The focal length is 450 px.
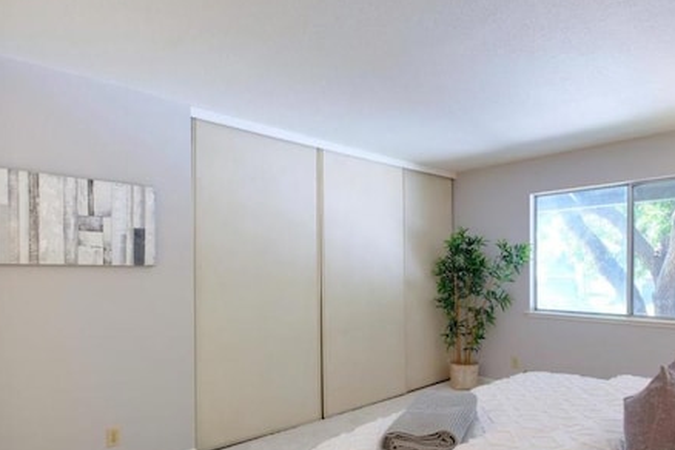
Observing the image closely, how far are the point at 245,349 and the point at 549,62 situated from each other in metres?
2.80

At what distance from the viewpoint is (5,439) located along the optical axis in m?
2.47

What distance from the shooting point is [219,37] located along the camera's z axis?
2384 millimetres

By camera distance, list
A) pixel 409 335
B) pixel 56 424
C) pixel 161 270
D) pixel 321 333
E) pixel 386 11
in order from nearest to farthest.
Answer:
1. pixel 386 11
2. pixel 56 424
3. pixel 161 270
4. pixel 321 333
5. pixel 409 335

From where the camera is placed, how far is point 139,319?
295cm

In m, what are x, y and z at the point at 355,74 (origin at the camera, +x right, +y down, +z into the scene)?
(0.12, -0.87, 2.72)

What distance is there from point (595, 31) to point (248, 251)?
8.67ft

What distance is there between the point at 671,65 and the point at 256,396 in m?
3.49

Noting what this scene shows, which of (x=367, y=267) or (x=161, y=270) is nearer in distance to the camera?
(x=161, y=270)

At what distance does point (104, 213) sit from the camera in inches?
113

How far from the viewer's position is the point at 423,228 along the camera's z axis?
4899 millimetres

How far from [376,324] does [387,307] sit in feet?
0.73

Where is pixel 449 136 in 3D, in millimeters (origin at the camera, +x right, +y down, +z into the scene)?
(968, -749, 3830)

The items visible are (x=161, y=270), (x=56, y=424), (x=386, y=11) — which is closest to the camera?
(x=386, y=11)

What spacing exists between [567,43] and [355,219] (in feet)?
7.96

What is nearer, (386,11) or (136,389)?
(386,11)

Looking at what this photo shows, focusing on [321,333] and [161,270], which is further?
[321,333]

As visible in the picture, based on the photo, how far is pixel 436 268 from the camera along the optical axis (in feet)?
16.1

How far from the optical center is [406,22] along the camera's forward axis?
2.14 metres

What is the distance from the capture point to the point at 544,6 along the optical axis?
6.39 feet

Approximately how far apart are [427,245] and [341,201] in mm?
1308

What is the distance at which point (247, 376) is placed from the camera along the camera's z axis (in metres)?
3.42

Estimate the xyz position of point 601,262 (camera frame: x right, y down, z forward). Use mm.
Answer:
(2546, 363, 4055)
